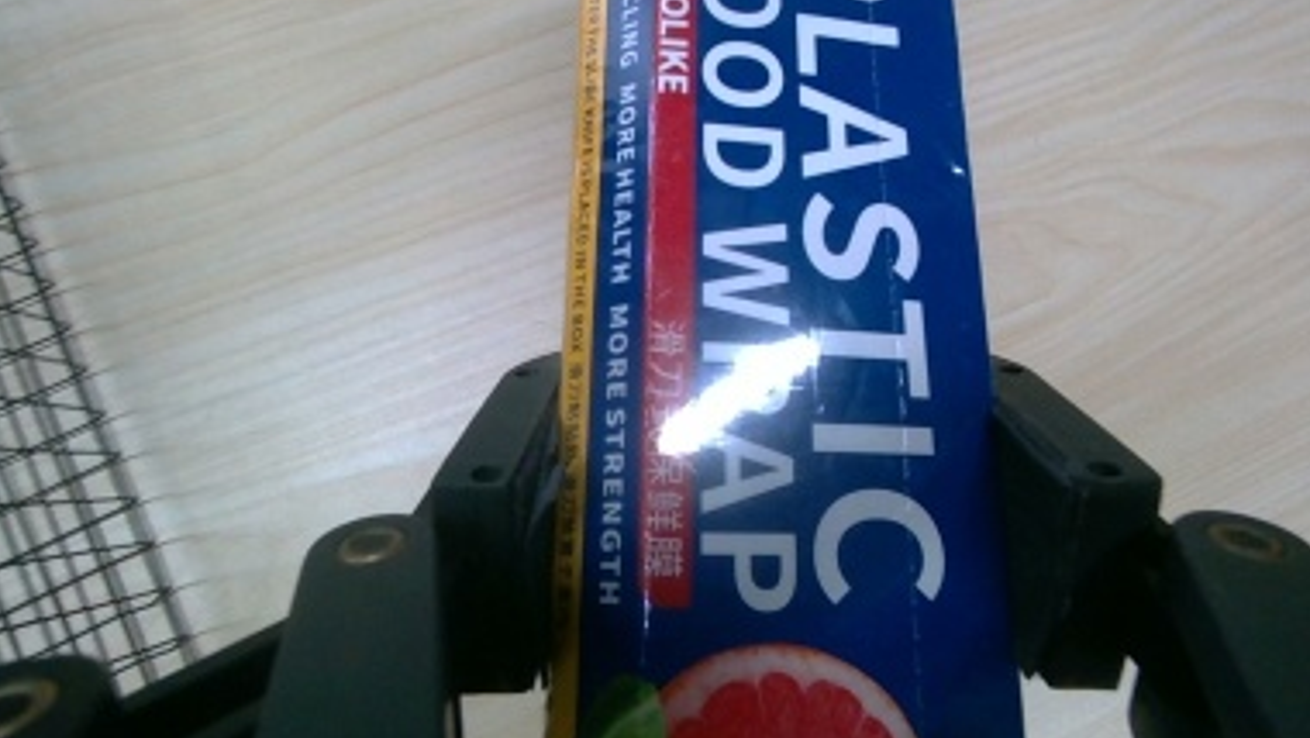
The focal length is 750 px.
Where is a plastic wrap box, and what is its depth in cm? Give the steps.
Location: (787, 374)
Edges: (567, 358), (987, 358)
Size in the image = 987 - 567 = 420 px
Actual size ≈ 5.0 cm
Distance = focal length × actual size / size in the image = 750 × 5.0 / 420 = 8.9 cm
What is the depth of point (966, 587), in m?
0.082
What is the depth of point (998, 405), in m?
0.089
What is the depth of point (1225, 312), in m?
0.250
